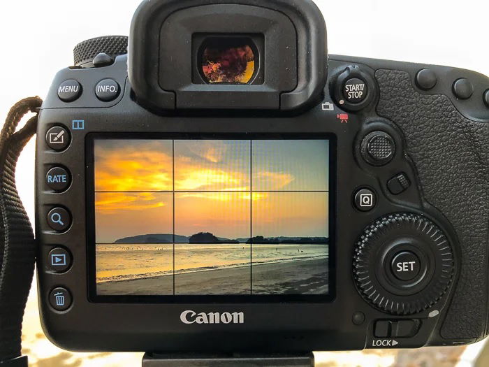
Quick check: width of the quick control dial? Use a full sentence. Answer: The estimated width of the quick control dial is 2.9 cm.
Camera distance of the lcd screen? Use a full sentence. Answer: Seen from the camera, the lcd screen lies at a depth of 19.0 cm.
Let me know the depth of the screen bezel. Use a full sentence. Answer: Measured from the camera, the screen bezel is 19.2 cm away.
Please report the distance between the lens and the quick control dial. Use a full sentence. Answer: The camera's distance to the quick control dial comes out to 18.9 cm.
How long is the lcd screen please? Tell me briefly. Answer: The length of the lcd screen is about 6.7 cm.
